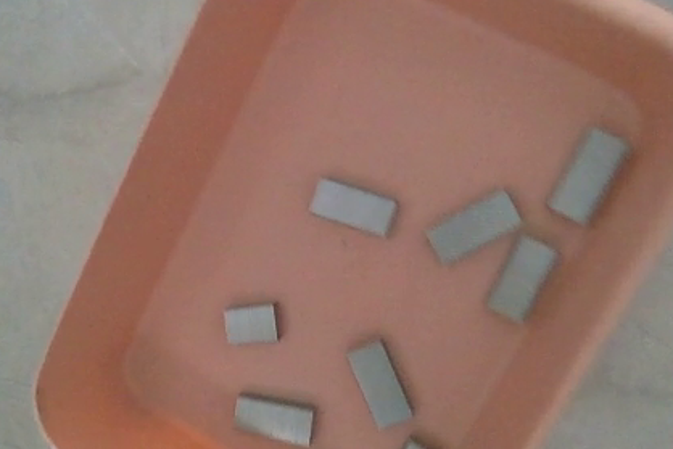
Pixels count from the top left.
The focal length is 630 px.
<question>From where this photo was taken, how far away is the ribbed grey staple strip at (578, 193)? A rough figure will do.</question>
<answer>Looks like 18 cm.</answer>
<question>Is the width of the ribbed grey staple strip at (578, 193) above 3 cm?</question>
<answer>Nope</answer>
